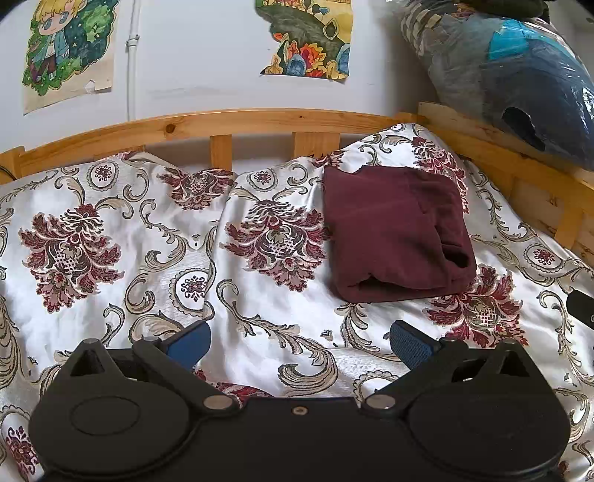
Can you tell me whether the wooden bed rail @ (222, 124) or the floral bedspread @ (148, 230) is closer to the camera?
the floral bedspread
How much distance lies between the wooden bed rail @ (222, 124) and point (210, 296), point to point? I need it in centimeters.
38.6 centimetres
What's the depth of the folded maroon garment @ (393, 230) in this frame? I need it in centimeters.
34.7 centimetres
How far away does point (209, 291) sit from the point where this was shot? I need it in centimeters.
31.2 centimetres
